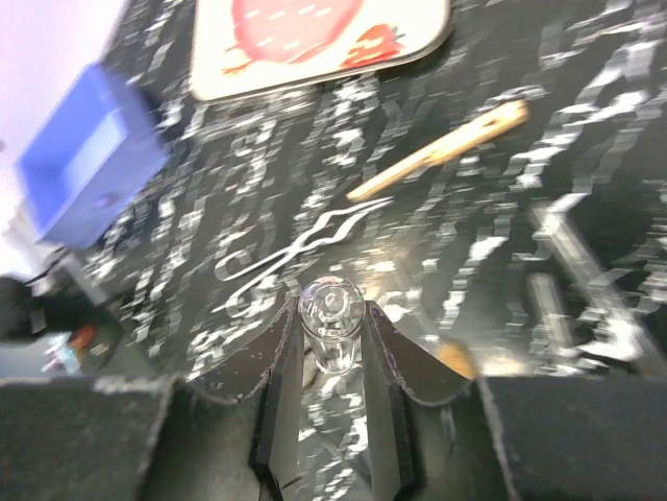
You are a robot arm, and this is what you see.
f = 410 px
Operator: What is the distance between the spot at (x=327, y=145) and the spot at (x=357, y=321), measured point to point? Measure in metres. Leave out the unit.
Robot: 0.368
Operator: Compared with the spot at (x=279, y=359), is the spot at (x=334, y=203) farther from the camera?
Robot: yes
Operator: dist the spot at (x=623, y=79) to the spot at (x=264, y=197)? Measure in metres. Leave out the unit.
Robot: 0.376
Operator: I'd like to know which is nearer the camera: the spot at (x=429, y=182) or the spot at (x=357, y=321).
Robot: spot at (x=357, y=321)
Operator: Seen from the camera, which is farther off, the spot at (x=327, y=145) or the spot at (x=623, y=79)?
Robot: spot at (x=327, y=145)
Operator: Depth to the spot at (x=264, y=197), please. Measure in metres. Leave out the unit.
Robot: 0.502
